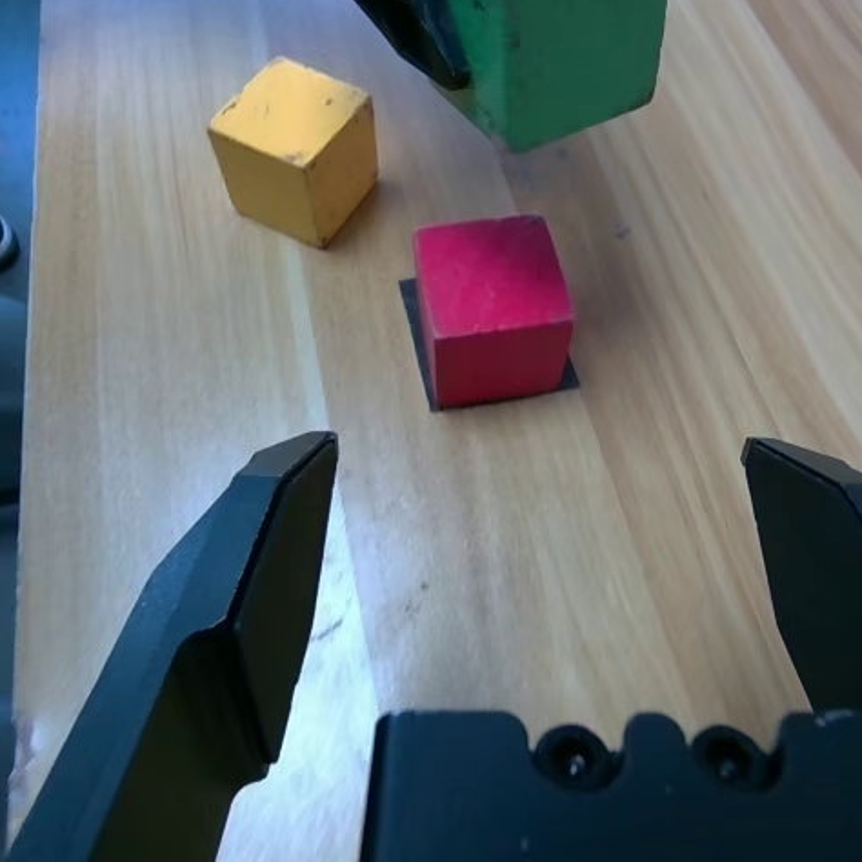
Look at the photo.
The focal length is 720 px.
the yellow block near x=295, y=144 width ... 0.06 m
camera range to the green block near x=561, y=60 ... 0.14 m
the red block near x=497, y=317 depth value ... 0.19 m
